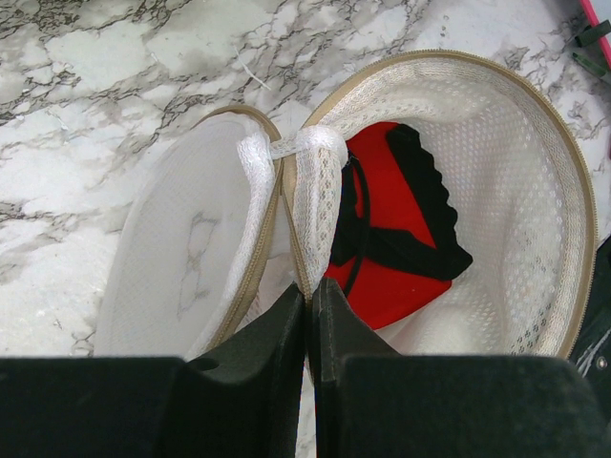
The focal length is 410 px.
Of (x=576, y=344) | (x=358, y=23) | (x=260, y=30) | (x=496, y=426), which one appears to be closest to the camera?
(x=496, y=426)

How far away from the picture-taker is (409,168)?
0.259m

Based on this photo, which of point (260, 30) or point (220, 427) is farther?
point (260, 30)

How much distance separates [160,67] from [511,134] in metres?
0.229

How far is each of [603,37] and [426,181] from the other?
0.318 meters

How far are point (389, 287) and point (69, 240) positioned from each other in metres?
0.201

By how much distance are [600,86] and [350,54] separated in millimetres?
302

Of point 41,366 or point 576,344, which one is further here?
point 576,344

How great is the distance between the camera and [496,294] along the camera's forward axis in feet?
0.668

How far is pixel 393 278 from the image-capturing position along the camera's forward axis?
0.898ft

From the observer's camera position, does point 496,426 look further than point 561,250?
No

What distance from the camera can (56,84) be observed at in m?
0.267

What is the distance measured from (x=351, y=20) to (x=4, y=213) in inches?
11.22

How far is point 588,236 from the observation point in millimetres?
178

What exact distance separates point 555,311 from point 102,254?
0.828 feet

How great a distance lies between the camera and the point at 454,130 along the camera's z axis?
208 millimetres

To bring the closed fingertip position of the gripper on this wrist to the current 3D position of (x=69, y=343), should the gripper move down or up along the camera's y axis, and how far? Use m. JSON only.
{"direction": "down", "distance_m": 0.046}

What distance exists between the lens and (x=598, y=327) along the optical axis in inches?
14.93

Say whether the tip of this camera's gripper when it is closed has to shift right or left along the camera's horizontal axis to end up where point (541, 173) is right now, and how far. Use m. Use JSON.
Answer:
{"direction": "right", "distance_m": 0.107}

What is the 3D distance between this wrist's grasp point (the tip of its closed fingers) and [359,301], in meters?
0.134

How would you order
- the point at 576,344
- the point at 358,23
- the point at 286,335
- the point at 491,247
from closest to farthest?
1. the point at 286,335
2. the point at 491,247
3. the point at 358,23
4. the point at 576,344

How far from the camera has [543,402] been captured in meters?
0.030

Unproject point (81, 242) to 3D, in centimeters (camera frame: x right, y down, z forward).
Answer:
(-13.5, 0.8, 25.8)

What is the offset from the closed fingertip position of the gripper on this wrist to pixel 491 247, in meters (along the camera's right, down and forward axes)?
(0.096, -0.011, 0.064)

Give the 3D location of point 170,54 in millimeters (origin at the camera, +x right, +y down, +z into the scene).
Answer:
(-93, -120, 292)

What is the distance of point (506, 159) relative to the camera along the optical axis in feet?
0.644

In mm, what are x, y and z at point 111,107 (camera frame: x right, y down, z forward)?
(-125, -79, 275)
